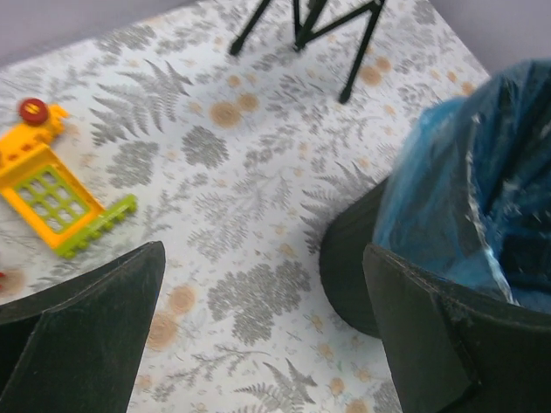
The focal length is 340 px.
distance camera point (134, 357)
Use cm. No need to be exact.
about 12 centimetres
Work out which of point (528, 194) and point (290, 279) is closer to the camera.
point (528, 194)
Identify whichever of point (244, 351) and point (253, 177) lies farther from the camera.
point (253, 177)
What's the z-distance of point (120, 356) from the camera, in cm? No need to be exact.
about 10 centimetres
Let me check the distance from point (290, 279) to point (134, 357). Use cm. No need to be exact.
about 33 centimetres
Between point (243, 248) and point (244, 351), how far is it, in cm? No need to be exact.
about 12 centimetres
